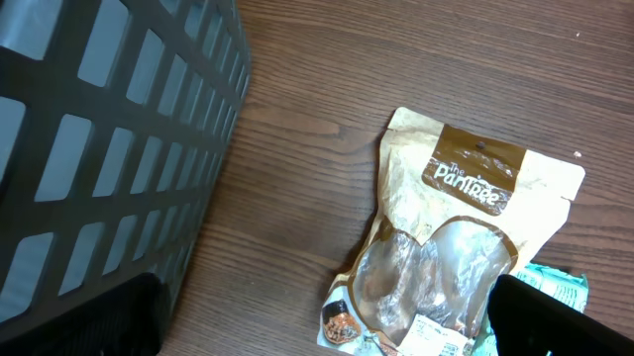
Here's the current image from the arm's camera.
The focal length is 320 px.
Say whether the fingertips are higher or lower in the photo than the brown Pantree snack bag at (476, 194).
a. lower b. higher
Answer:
a. lower
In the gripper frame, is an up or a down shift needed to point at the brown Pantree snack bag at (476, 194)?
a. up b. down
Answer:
b. down
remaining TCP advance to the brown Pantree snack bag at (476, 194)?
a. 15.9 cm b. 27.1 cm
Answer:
a. 15.9 cm
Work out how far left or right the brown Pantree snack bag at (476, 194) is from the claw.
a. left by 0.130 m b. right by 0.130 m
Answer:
b. right by 0.130 m
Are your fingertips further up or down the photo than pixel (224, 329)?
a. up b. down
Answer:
a. up
